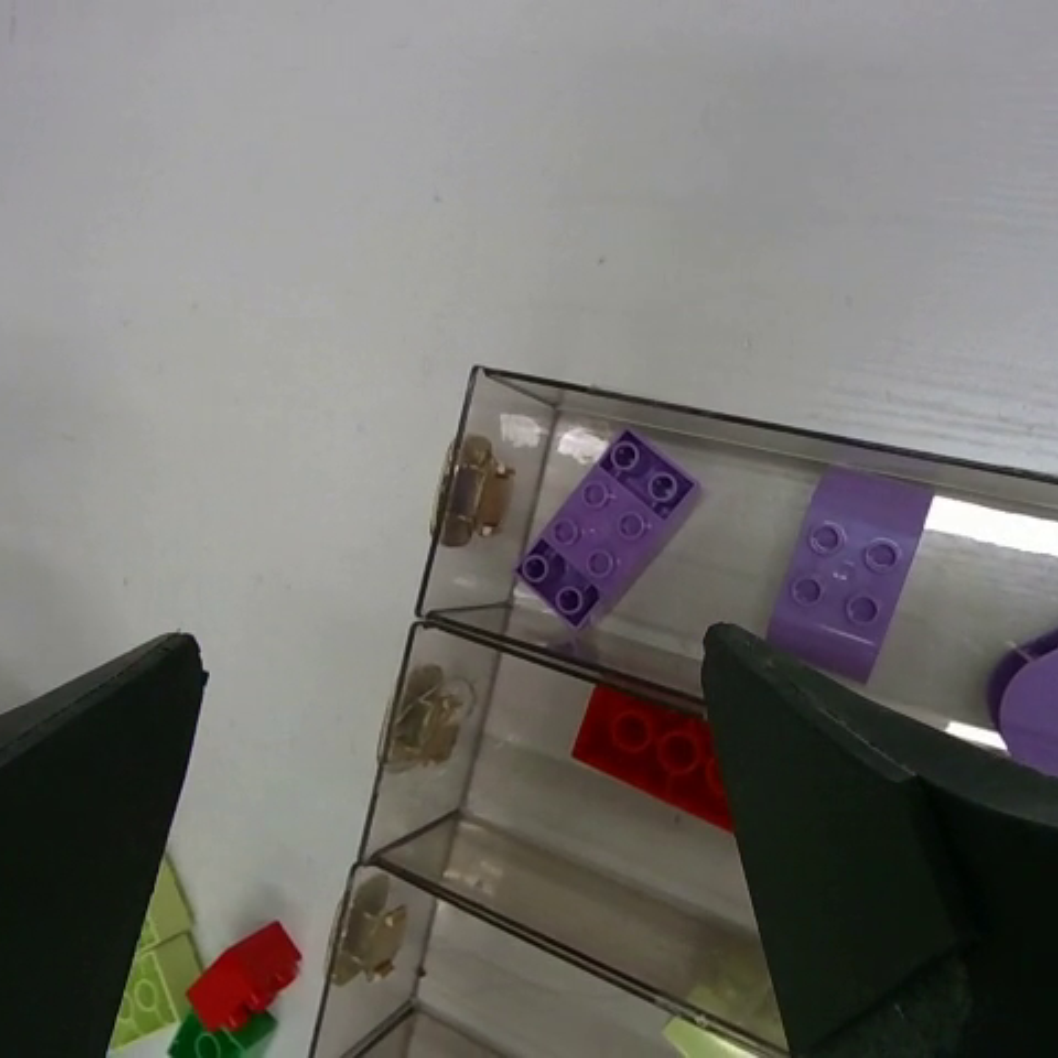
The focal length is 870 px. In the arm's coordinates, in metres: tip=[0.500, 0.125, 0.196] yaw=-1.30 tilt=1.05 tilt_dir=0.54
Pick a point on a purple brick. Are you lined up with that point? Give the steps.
Purple brick: at (860, 534)
Where the gripper would land, going straight down: (673, 639)
Error right in the image ≈ 0.062 m
Error up in the image ≈ 0.028 m
Image right, in the arm's axes = (cos(yaw), sin(yaw)) = (cos(-1.30), sin(-1.30)) = (0.267, -0.964)
Image up, in the arm's axes = (-sin(yaw), cos(yaw)) = (0.964, 0.267)
Move = error right × image right + error up × image up = 0.062 × (0.267, -0.964) + 0.028 × (0.964, 0.267) = (0.044, -0.052) m
Goal = tip + move = (0.500, 0.125) + (0.044, -0.052) = (0.544, 0.073) m
Length of the move = √(0.044² + (-0.052)²) = 0.068 m
Lined up (within 0.02 m)? 0.068 ≥ 0.02, so no
